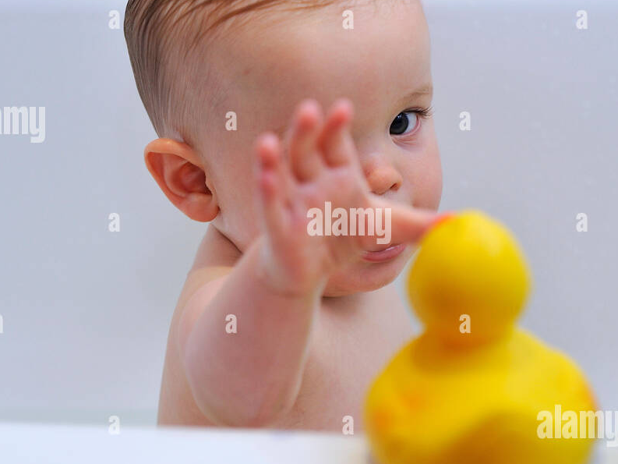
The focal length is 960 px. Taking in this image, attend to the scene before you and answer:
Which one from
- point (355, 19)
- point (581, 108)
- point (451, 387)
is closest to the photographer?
point (451, 387)

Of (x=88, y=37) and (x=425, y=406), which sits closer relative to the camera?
(x=425, y=406)

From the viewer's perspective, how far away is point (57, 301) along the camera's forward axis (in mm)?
1329

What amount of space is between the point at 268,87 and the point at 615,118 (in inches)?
23.5

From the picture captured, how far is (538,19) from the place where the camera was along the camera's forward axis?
116cm

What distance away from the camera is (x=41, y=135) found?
1302 mm

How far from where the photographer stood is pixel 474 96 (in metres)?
1.21

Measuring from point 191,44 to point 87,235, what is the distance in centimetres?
60

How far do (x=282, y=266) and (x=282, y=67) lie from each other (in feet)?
0.88

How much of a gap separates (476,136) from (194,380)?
2.20 ft

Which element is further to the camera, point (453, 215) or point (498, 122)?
point (498, 122)

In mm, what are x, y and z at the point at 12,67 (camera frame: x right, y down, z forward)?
(-389, -216, 1292)

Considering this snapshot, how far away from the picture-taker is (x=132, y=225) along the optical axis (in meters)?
1.32

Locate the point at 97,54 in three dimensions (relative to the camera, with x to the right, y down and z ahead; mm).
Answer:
(-277, -232, 1282)

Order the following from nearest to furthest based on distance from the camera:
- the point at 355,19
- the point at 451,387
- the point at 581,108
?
the point at 451,387 → the point at 355,19 → the point at 581,108

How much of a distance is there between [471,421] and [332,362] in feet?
1.32

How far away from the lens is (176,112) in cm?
82

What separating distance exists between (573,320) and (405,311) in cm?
33

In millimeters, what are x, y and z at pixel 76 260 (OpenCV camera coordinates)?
(-316, 40, 1326)

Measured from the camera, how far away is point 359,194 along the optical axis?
0.50m

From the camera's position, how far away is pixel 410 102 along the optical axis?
31.0 inches

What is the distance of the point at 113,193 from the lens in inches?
51.6

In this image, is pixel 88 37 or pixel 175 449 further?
pixel 88 37
